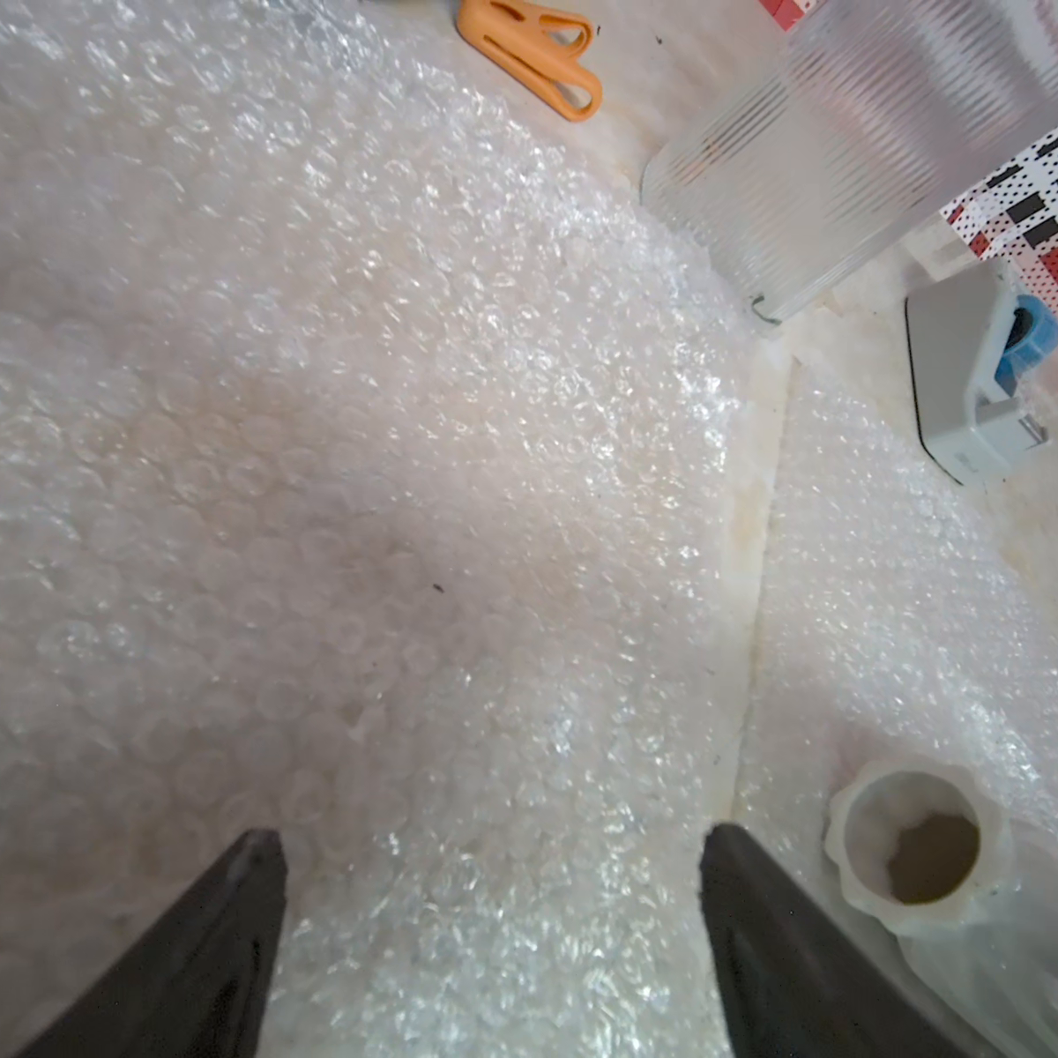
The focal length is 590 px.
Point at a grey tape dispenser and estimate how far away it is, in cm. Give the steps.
Pixel: (971, 367)
Opposite edges: (975, 265), (1000, 474)
Apparent span = √((1000 - 975)² + (474 - 265)²) = 210 px
Physical span ≈ 11.8 cm
Distance = focal length × physical span / apparent span = 590 × 11.8 / 210 = 33.2 cm
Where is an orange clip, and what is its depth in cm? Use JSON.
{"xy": [536, 55], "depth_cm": 21.5}
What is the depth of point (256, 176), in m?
0.151
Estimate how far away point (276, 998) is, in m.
0.109
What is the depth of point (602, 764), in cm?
16.2
